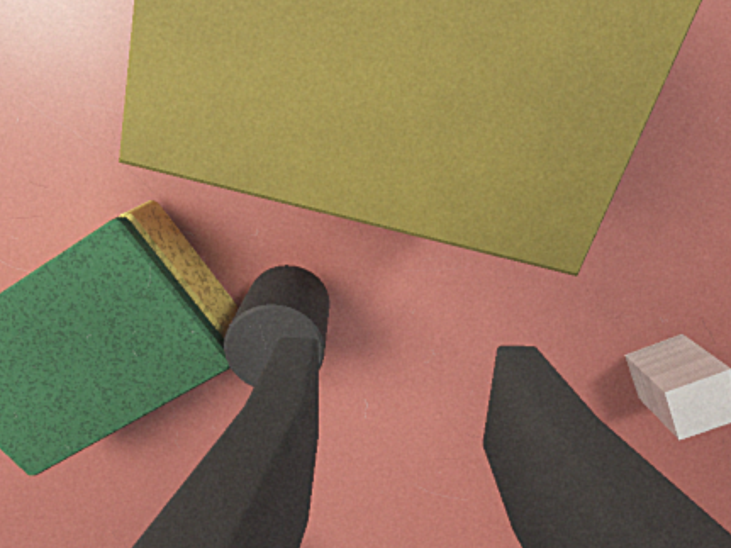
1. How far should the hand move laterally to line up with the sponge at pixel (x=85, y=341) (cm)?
left by 9.2 cm
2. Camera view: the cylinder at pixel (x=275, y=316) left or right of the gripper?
left
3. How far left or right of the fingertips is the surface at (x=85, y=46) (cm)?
left by 9.2 cm
